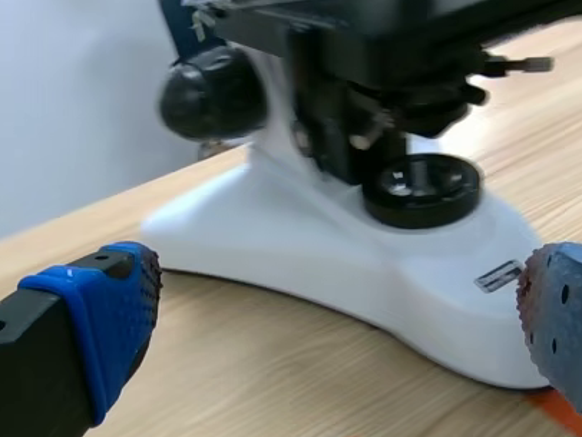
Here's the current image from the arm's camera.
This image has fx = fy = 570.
<question>Depth-wise, which is further back, the surface at (404,244) or the surface at (93,168)?</question>
<answer>The surface at (93,168) is further away.</answer>
<question>Please compute the straight-line distance between the surface at (93,168) and the surface at (404,244). In centimeters, please.</question>
<answer>Around 119.6 centimetres.</answer>
<question>If you measured straight from the surface at (387,318) to the surface at (12,26) with a ruler, what would you get? In centimeters, please.</question>
<answer>Around 113.4 centimetres, point to point.</answer>
<question>I'm wondering how far the surface at (280,344) is from the surface at (225,136). In centimeters, please.</question>
<answer>The distance is about 13.2 centimetres.</answer>
<question>does the surface at (280,344) sit closer to the lens than the surface at (460,431) does
Reply YES or NO.</question>
<answer>NO</answer>
